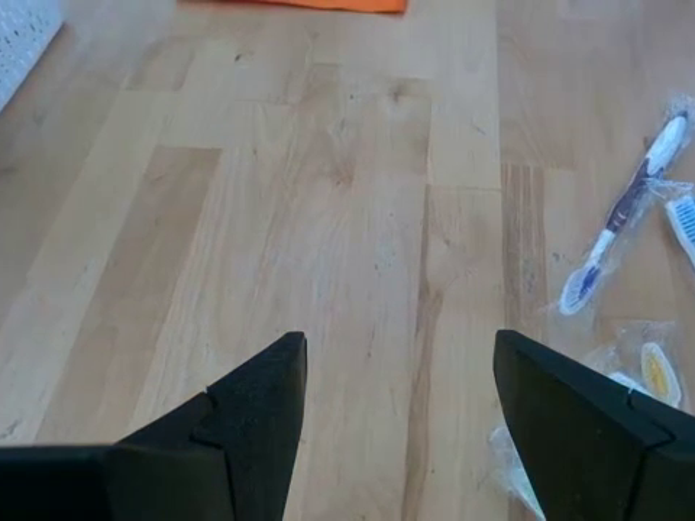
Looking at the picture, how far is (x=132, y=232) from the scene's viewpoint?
0.960 feet

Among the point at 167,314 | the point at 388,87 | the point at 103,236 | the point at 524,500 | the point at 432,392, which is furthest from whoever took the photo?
the point at 388,87

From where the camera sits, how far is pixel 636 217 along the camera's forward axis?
0.275 m

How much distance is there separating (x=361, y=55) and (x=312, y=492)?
0.303 metres

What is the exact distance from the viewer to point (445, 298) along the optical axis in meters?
0.259

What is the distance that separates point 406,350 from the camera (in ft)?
0.806

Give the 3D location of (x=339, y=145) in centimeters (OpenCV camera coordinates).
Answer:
(-0.5, -7.8, 31.8)

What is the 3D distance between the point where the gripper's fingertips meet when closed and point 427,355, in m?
0.141

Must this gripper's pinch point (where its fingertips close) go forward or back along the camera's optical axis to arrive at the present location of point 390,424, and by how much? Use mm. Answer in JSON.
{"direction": "forward", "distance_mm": 119}

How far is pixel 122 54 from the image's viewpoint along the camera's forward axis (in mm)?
377

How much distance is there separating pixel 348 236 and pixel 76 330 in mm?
163

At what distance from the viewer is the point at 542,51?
352 millimetres

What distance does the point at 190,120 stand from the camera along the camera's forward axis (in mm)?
337

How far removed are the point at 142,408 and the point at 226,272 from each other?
0.085 meters

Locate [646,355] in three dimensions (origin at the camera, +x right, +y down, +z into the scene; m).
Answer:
(0.149, 0.047, 0.229)

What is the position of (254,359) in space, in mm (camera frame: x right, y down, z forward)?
(-18, 19, 89)

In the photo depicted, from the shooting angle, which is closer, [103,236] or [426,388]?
[426,388]

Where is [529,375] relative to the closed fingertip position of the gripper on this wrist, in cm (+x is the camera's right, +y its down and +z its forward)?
(2.2, 0.1, -2.3)

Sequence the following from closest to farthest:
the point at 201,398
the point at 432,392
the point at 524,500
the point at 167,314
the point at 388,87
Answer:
the point at 201,398 < the point at 524,500 < the point at 432,392 < the point at 167,314 < the point at 388,87

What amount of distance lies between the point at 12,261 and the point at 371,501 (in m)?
0.254

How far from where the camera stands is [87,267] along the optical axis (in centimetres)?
28.3

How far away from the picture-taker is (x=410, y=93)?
0.338 metres

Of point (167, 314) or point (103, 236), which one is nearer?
point (167, 314)

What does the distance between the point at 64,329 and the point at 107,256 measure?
0.159 ft

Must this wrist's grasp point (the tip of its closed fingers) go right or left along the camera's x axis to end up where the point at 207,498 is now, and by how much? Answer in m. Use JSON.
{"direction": "left", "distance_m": 0.028}

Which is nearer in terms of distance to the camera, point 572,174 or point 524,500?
point 524,500

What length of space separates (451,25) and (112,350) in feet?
1.108
